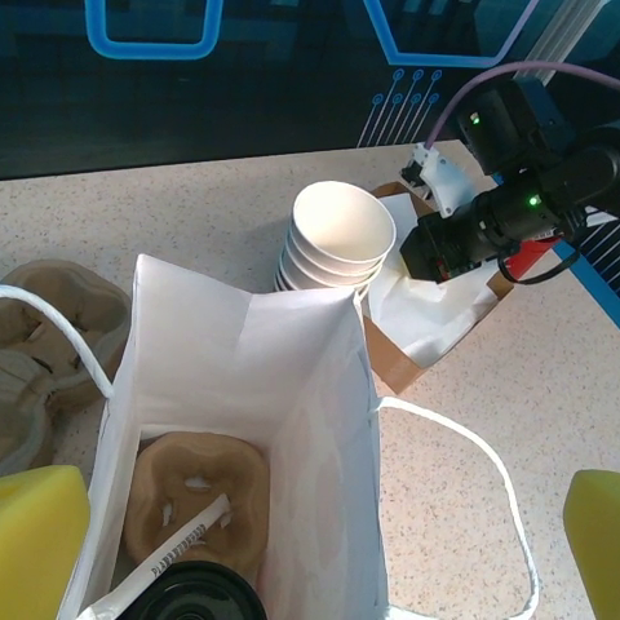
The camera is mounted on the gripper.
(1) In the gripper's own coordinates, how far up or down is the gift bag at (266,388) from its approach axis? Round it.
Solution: down: 12 centimeters
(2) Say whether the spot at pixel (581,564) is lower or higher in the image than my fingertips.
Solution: lower
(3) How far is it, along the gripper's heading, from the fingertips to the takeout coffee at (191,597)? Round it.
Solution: 11 centimeters
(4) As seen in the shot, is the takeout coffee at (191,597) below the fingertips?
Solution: yes
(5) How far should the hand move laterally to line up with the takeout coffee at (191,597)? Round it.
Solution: left: 7 centimeters
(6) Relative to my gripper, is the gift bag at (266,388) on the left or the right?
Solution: left
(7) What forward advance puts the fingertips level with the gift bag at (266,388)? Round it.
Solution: 20 centimeters
